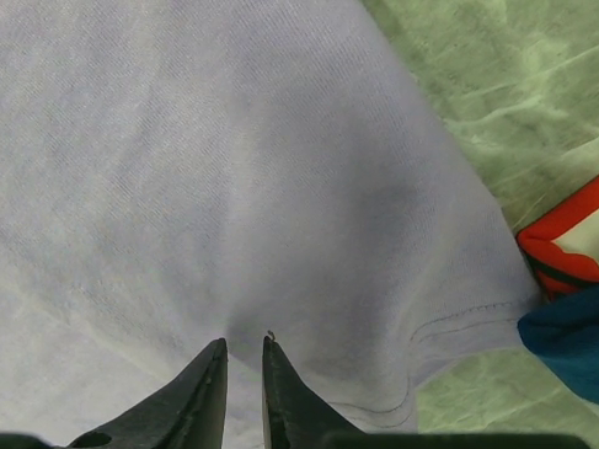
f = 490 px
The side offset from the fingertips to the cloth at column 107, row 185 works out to 3.5 centimetres to the left.
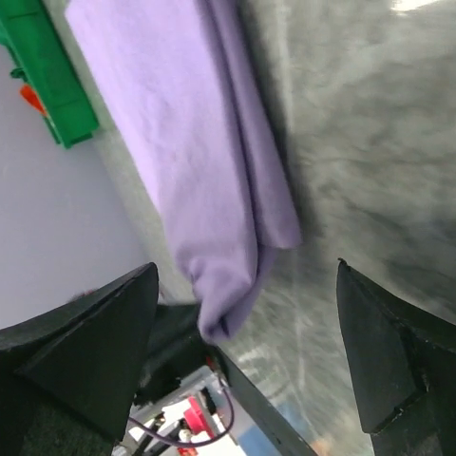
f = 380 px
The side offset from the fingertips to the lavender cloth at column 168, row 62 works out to 4.3 centimetres to the left.
